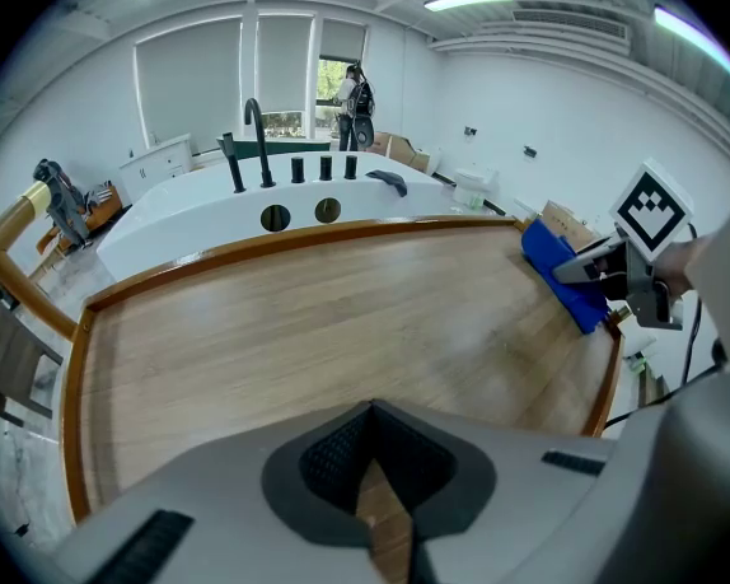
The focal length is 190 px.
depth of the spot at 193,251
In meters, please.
Estimated at 0.553 meters.
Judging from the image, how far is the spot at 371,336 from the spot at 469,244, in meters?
approx 0.186 meters
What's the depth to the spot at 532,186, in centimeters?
Looks like 202.4 centimeters.
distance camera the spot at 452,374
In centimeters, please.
The spot at 452,374 sits about 12.0 centimeters away.
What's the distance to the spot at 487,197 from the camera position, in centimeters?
Its depth is about 258.4 centimeters.
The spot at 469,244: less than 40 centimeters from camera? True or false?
true
